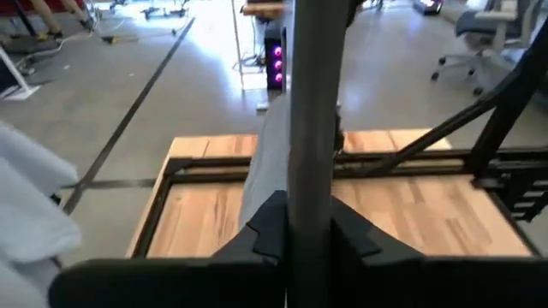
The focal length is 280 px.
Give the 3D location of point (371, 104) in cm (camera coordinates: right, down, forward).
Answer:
(82.7, -44.8, 240.8)

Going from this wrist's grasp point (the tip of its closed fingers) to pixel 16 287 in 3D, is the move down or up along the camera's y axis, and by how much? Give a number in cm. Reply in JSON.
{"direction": "down", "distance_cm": 15.2}

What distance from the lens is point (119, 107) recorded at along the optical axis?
2.577 m

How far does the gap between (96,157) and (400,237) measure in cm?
217.9

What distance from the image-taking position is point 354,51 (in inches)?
128.82

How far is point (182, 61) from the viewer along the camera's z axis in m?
3.303

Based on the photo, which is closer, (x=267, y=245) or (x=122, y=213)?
(x=267, y=245)

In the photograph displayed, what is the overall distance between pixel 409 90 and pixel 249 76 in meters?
1.584

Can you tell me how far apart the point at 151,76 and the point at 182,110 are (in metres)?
0.881

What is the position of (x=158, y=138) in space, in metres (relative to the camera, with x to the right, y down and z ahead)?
(-0.937, -0.145, 2.210)

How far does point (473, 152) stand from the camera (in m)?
0.641

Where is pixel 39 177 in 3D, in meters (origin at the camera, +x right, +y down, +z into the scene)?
(-0.359, 0.032, 0.416)

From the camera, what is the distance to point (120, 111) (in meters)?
2.524

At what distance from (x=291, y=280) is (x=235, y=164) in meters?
0.637

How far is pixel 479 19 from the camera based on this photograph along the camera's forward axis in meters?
2.188

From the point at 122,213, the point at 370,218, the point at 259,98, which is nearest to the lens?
the point at 370,218

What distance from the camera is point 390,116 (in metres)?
2.264

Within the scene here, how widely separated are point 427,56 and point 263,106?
201.3 cm

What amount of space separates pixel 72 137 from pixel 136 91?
79.3 cm

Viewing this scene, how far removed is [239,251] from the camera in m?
0.060

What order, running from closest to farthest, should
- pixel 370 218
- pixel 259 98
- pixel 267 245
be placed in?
pixel 267 245 < pixel 370 218 < pixel 259 98

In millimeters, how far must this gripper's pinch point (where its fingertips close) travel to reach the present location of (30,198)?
444

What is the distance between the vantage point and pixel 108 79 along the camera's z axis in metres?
3.035

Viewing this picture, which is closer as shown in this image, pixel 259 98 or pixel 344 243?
pixel 344 243

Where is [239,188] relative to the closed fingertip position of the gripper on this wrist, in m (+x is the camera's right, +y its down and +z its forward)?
(-0.098, 0.058, 0.552)

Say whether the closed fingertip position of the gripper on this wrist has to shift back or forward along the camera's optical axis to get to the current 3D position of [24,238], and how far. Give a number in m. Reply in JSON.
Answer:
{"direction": "forward", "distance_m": 0.252}
